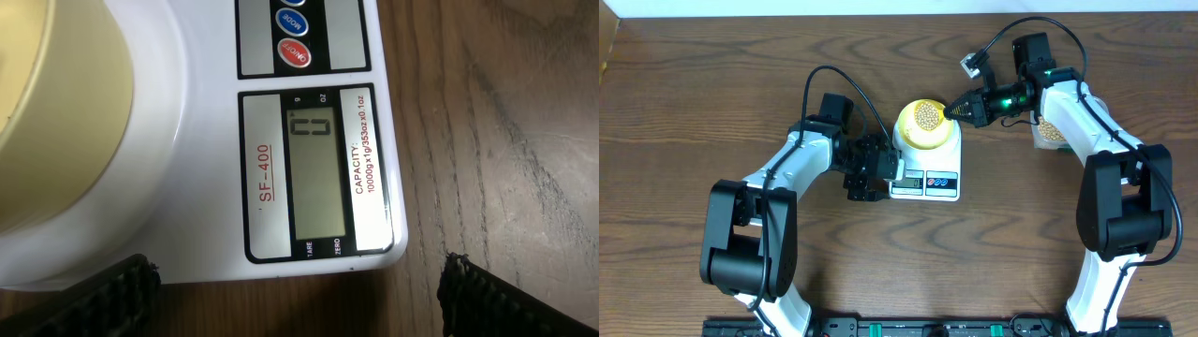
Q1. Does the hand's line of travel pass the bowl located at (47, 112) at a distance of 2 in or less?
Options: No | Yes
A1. No

